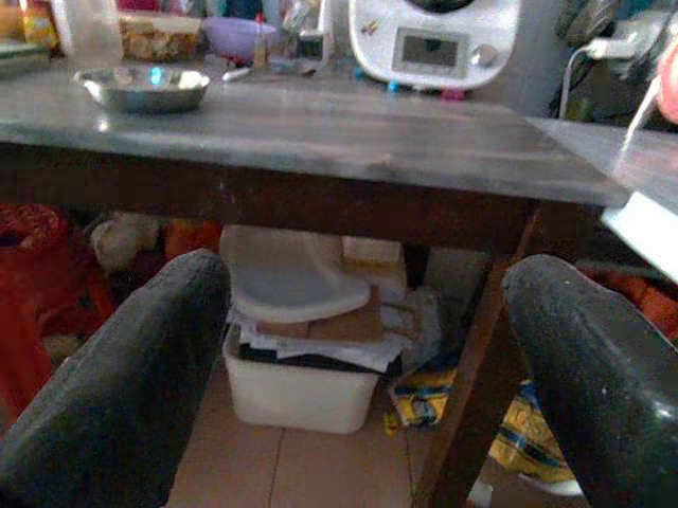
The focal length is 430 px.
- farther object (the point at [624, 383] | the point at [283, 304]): The point at [283, 304].
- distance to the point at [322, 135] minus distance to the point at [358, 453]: -46cm.
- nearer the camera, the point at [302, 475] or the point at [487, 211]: The point at [487, 211].
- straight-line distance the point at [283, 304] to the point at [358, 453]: 35cm.
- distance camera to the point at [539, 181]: 39cm.
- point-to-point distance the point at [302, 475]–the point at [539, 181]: 73cm.
